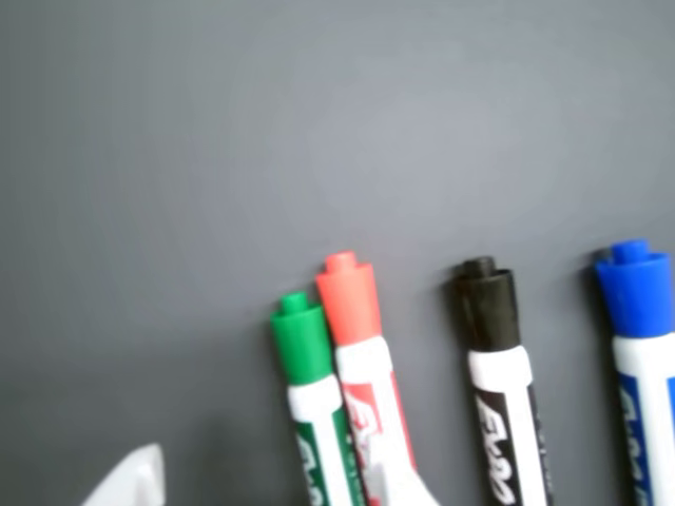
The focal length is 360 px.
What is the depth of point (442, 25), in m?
0.131
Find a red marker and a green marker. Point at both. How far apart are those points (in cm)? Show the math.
Red marker: pixel (348, 290), depth ~ 12.0 cm
Green marker: pixel (301, 334), depth ~ 12.1 cm
Offset across the image ~ 2.2 cm
Depth offset = 12.1 - 12.0 = 0.1 cm
Straight-line distance = sqrt(offset across the image**2 + depth offset**2) = sqrt(2.2**2 + 0.1**2) = 2.2 cm
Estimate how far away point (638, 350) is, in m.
0.116
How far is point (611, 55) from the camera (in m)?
0.127
